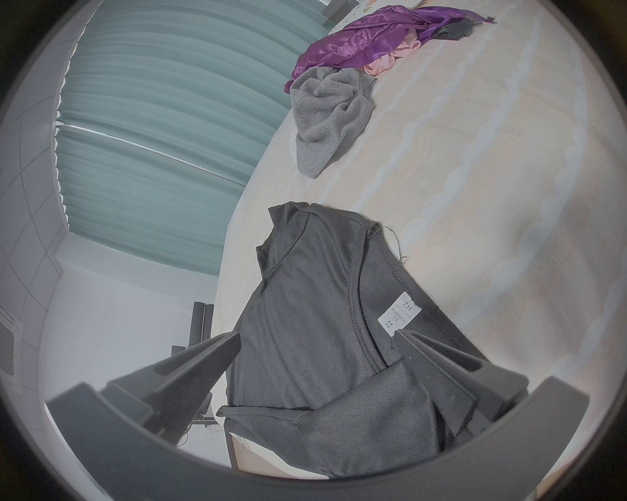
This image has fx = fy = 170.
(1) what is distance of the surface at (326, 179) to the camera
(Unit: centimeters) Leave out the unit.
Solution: 26.6
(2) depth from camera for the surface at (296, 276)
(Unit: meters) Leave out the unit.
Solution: 0.250
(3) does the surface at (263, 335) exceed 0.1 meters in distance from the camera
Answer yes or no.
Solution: Yes.
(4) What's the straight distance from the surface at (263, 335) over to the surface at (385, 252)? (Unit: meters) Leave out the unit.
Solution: 0.262
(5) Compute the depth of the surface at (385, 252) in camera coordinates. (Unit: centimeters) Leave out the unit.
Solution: 14.1
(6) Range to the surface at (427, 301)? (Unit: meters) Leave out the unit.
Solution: 0.106
